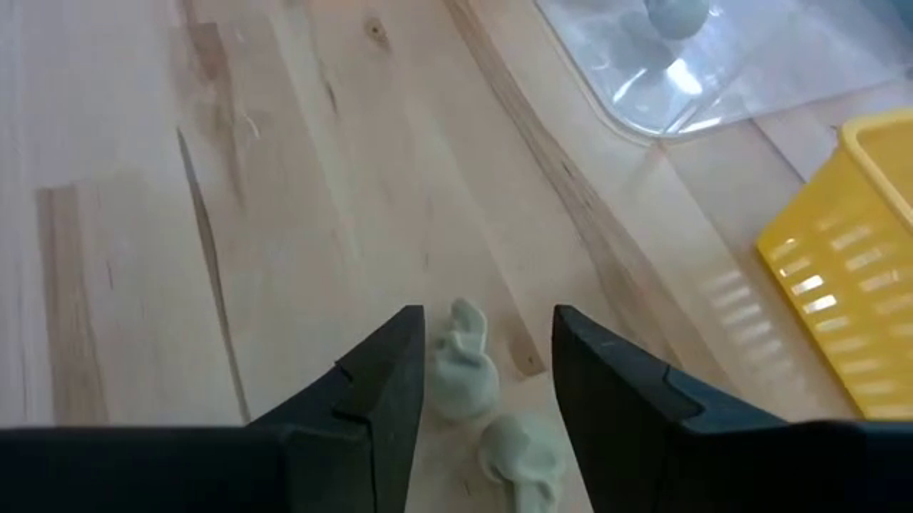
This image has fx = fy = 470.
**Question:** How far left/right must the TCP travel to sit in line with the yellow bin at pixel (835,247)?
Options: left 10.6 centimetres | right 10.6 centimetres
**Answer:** right 10.6 centimetres

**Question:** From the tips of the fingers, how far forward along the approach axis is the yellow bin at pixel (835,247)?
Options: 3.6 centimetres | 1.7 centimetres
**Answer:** 3.6 centimetres

